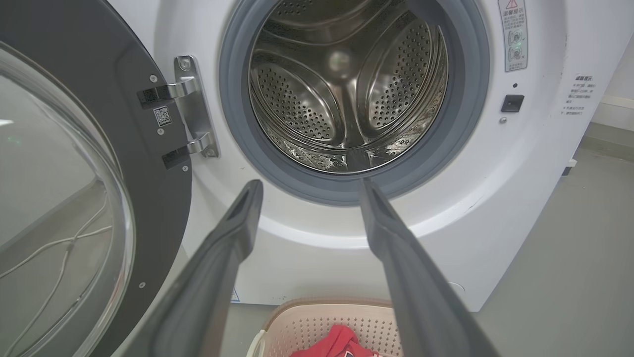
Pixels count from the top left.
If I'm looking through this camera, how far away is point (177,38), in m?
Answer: 0.293 m
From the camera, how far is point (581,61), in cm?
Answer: 25.5 cm
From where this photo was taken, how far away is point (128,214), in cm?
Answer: 20.1 cm
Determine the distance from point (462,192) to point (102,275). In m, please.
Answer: 0.473 m
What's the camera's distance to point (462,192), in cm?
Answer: 37.8 cm
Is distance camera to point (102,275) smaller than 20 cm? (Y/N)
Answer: N
